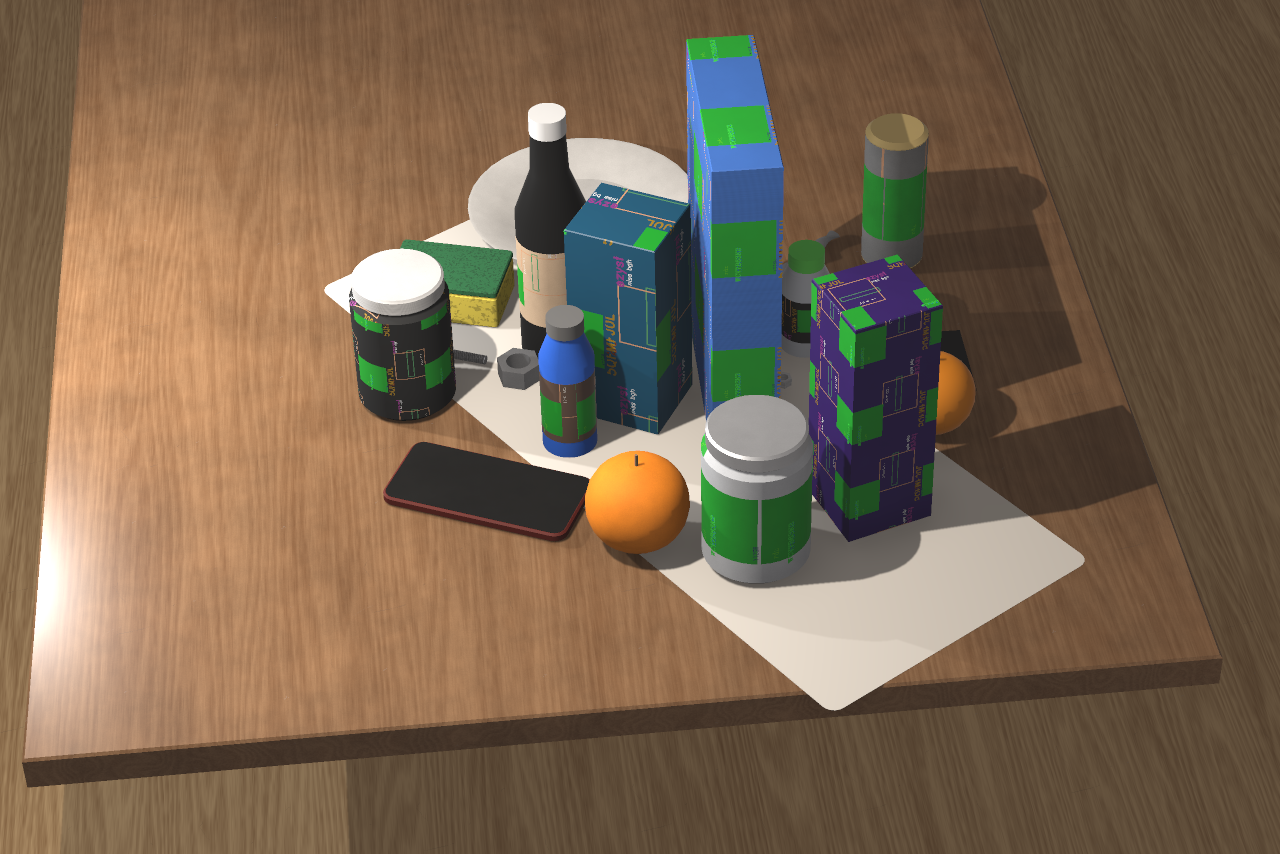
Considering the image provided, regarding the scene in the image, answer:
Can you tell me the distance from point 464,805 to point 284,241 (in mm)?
786

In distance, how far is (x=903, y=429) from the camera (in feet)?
7.37

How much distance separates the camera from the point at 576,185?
94.17 inches

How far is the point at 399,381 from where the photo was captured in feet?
7.83

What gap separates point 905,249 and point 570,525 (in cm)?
43.4

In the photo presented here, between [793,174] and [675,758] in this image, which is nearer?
[793,174]

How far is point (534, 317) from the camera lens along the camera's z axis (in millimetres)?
2447

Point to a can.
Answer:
(894, 188)

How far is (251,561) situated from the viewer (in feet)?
7.52

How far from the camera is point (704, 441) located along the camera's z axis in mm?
2224

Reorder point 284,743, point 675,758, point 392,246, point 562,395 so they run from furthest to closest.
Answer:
point 675,758 → point 392,246 → point 562,395 → point 284,743

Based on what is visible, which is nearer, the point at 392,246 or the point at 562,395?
the point at 562,395

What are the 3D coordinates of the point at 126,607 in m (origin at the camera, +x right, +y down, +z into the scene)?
(-0.389, 0.137, 2.255)

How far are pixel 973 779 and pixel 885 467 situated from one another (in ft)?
3.21

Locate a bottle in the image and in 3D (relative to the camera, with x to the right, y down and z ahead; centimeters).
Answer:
(567, 385), at (-5.7, -3.3, 233.4)

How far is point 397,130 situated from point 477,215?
18.3 cm

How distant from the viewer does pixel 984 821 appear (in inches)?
122.76

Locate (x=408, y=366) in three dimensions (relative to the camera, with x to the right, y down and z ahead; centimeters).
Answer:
(-18.5, -4.8, 237.9)

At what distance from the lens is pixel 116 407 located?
244.3 cm
